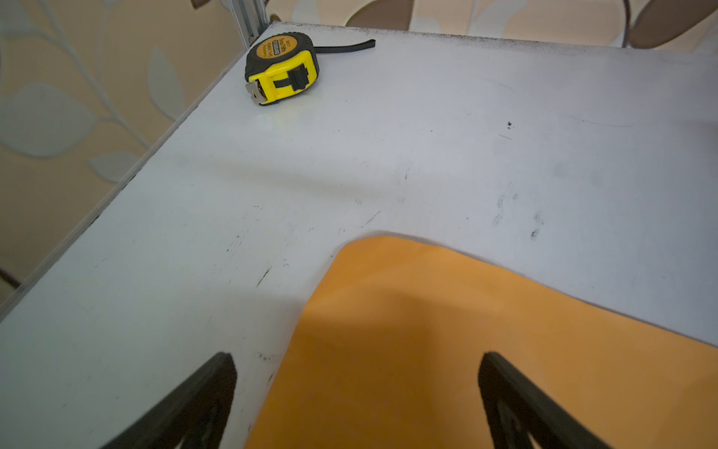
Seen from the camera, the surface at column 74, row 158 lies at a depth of 21.1 cm.
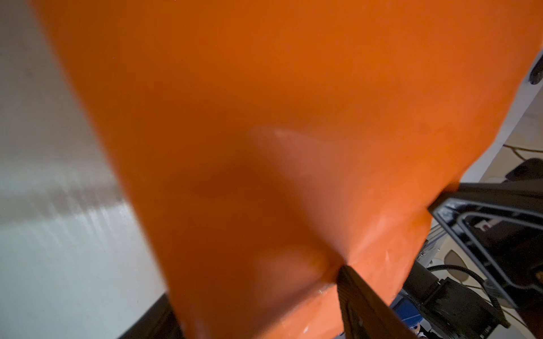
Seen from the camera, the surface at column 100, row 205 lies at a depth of 9.7 cm.
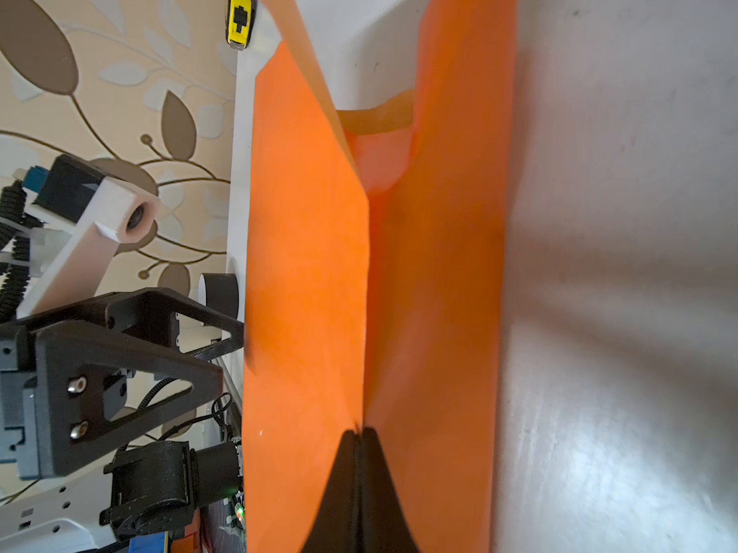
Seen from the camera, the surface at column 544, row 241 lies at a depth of 12.4 cm.
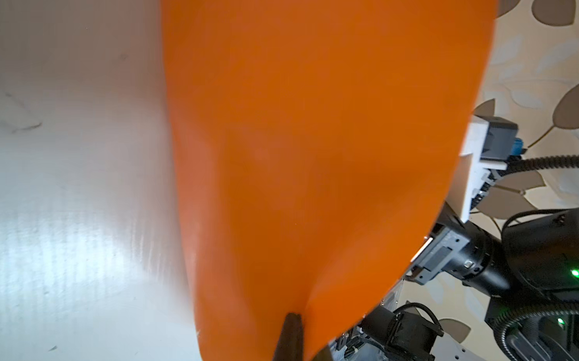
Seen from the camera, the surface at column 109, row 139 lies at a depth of 15.4 cm.
